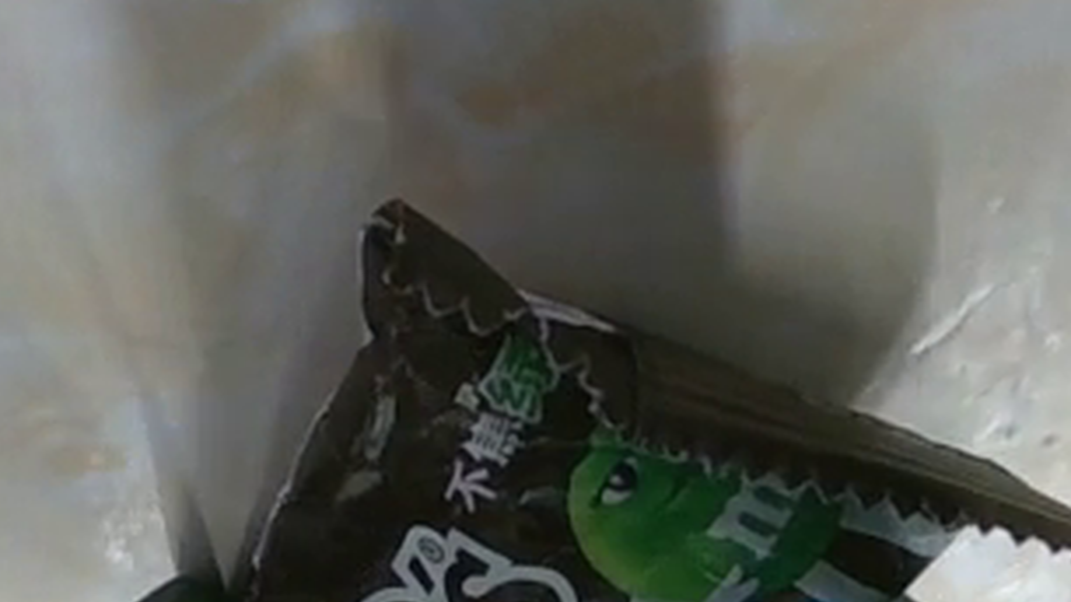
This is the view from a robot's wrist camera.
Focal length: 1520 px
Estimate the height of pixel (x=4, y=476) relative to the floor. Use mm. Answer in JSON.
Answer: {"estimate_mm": 0}
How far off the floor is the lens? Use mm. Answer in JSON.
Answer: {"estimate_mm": 97}
